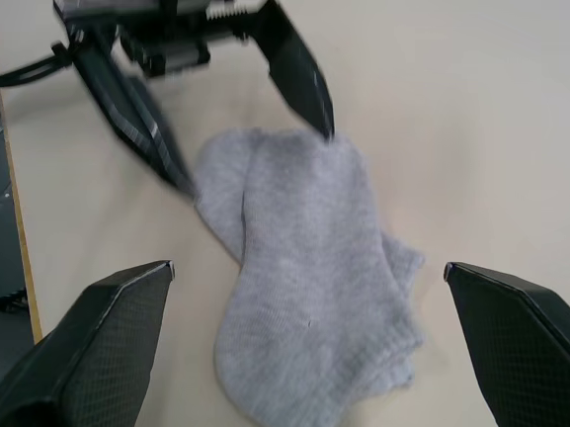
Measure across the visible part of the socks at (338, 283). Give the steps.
True size ≈ 9.3 cm
Opposite edges: (230, 296), (414, 275)
Size in the image = √((414 - 230)² + (296 - 275)²) = 185 px
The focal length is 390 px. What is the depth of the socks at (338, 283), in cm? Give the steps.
Depth = focal length · true size / size in the image = 390 · 9.3 / 185 = 19.6 cm
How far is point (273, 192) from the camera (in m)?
0.23
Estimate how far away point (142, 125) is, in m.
0.15
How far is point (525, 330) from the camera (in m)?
0.07
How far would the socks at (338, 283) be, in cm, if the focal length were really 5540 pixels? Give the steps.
Depth = focal length · true size / size in the image = 5540 · 9.3 / 185 = 278.5 cm
